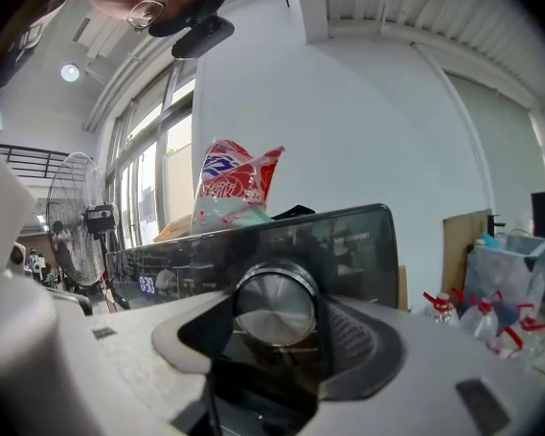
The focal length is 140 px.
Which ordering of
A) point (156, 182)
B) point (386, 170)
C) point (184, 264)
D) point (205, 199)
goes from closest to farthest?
point (184, 264) < point (205, 199) < point (386, 170) < point (156, 182)

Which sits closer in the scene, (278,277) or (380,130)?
(278,277)

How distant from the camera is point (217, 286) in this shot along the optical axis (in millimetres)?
110

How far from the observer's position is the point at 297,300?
0.083m

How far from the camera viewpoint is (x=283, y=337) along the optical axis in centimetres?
8.2

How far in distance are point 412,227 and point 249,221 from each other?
97.5 cm

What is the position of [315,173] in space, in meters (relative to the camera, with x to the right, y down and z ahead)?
(0.255, -0.265, 0.826)

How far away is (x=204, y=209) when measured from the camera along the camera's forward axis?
23.5 centimetres

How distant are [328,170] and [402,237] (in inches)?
23.99

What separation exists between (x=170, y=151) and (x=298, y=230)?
7.386ft

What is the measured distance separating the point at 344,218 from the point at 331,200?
0.758m

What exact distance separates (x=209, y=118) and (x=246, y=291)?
4.577ft

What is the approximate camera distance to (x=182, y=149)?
1.557 meters

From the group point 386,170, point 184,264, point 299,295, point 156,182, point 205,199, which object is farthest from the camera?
point 156,182

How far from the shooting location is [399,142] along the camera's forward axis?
2.210 feet

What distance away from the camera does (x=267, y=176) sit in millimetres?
258

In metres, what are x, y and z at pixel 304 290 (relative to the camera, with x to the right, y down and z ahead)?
(0.020, 0.046, 0.083)

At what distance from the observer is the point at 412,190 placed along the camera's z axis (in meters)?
0.659

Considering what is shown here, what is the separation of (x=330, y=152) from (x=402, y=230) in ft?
2.097

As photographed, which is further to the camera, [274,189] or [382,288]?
[274,189]

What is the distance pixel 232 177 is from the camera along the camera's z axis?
0.237 meters

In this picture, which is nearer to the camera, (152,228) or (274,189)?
(274,189)

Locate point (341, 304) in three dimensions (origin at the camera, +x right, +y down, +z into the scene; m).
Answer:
(0.037, 0.046, 0.065)
